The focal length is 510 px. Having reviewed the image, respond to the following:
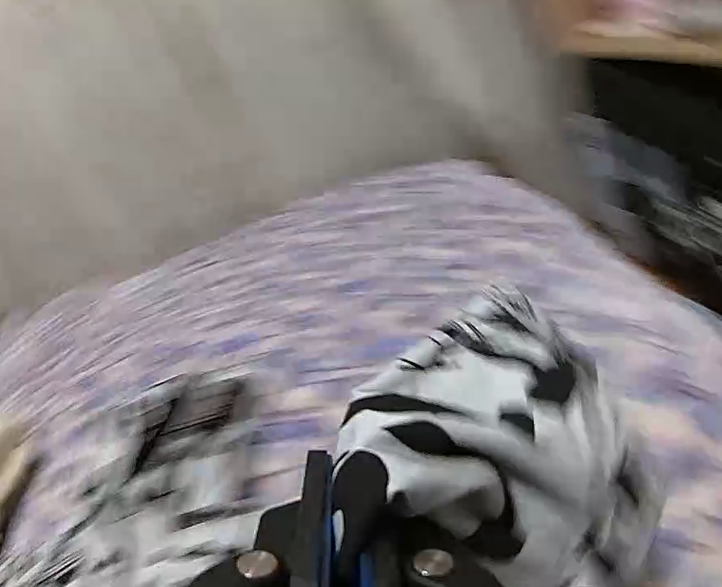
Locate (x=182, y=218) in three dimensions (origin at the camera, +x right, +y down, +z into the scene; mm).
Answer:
(-497, -215, 1341)

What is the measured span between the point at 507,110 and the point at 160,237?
995 millimetres

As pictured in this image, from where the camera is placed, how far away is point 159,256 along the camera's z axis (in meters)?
1.379

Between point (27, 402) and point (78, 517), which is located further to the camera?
point (27, 402)

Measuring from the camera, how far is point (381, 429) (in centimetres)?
11.5

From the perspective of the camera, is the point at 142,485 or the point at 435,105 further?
the point at 435,105

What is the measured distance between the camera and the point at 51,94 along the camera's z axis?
1.125 m

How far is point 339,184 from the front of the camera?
1.333 metres

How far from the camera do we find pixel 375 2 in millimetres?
1087

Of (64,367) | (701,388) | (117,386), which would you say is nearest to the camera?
(701,388)

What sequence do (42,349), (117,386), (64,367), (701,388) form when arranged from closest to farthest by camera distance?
(701,388) < (117,386) < (64,367) < (42,349)

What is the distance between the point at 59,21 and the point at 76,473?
118.1 centimetres

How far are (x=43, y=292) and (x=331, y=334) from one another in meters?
1.195

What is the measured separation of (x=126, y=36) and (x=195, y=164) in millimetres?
414

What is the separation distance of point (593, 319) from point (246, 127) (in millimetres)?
1033

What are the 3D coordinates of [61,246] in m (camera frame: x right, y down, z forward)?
(-0.899, -0.159, 1.322)

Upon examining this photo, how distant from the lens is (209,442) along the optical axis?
20.60 inches

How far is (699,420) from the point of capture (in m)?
0.343

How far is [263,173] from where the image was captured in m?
1.311

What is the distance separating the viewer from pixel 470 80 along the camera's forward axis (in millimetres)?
1103

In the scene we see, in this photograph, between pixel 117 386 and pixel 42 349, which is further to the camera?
pixel 42 349

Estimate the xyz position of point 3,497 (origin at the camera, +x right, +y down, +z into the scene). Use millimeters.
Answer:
(-492, 272, 520)

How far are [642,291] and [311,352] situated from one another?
41.7cm
